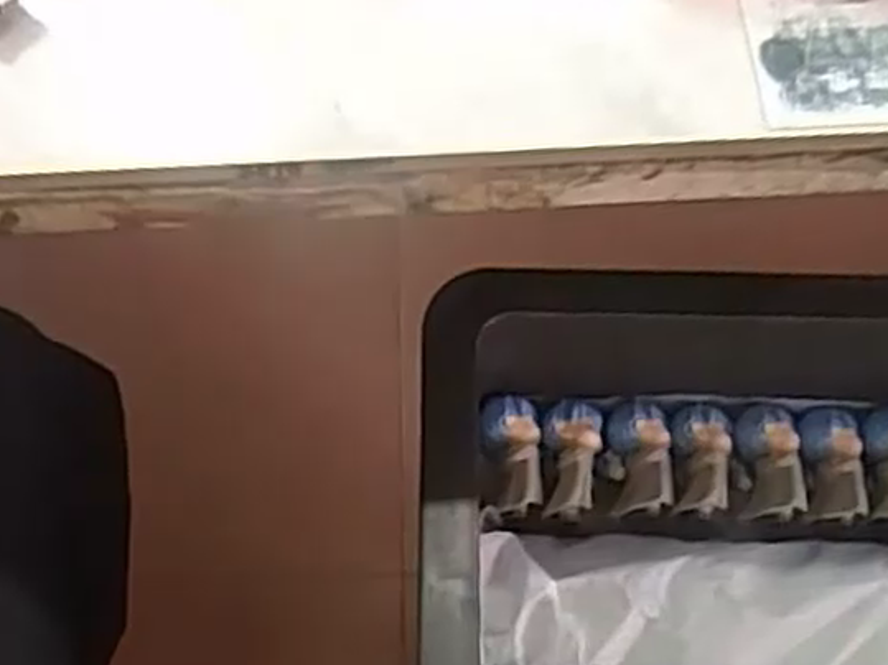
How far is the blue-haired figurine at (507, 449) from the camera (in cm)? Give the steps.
Edge pixels: (511, 396), (510, 515)
Physical span ≈ 5.0 cm
Apparent span = √((511 - 510)² + (515 - 396)²) = 119 px
Focal length ≈ 1180 px
Depth = focal length × physical span / apparent span = 1180 × 5.0 / 119 = 49.6 cm
